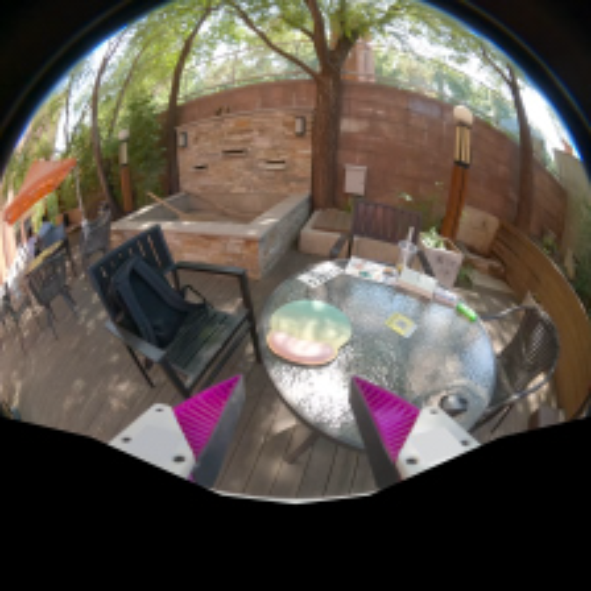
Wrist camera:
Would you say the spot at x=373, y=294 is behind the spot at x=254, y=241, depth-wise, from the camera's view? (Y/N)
N
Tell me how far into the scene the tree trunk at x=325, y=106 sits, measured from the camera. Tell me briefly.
Around 93 inches.
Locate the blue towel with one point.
No blue towel in view, so I can't say.
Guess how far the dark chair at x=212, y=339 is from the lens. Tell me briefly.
38 inches or so.
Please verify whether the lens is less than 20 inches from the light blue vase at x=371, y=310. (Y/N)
No light blue vase in view, so I can't say.
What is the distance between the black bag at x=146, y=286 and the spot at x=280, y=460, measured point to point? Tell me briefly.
About 41 inches.
